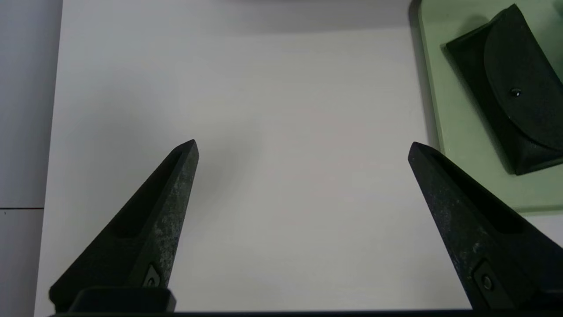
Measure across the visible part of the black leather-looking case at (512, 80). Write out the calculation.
Actual size ≈ 16.1 cm
Opposite edges: (482, 26), (558, 164)
Apparent size = √((558 − 482)² + (164 − 26)²) = 158 px
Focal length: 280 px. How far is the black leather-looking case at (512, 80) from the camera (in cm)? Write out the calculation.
Depth = focal length × actual size / apparent size = 280 × 16.1 / 158 = 28.5 cm
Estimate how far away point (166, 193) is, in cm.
8.9
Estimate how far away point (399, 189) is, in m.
0.298
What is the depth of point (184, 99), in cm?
32.0
